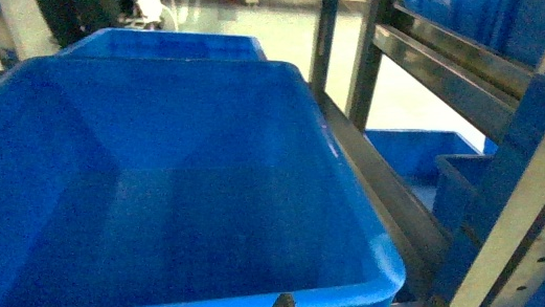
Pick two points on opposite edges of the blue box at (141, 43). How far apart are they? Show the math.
Physical size ≈ 35.0 cm
Edges: (78, 42), (260, 46)
Size in pixels = √((260 - 78)² + (46 - 42)²) = 182 px
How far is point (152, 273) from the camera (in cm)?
46.8
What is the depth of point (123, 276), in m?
0.46
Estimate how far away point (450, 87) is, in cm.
64.9
